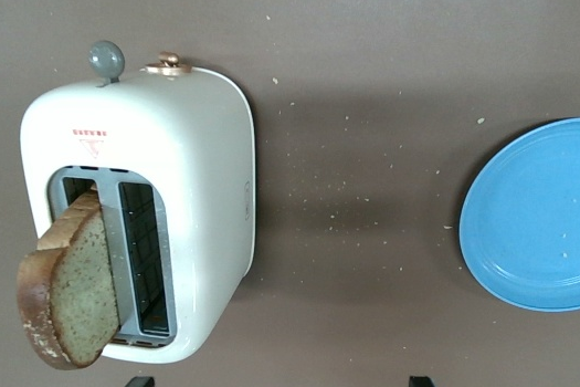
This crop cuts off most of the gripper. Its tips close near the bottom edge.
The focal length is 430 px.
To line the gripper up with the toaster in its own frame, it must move 10.8cm up.
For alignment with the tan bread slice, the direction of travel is left.
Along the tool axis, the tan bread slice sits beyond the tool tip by 10.6cm.
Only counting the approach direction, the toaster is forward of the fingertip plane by 11.9cm.
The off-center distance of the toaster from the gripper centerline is 8.7cm to the left.
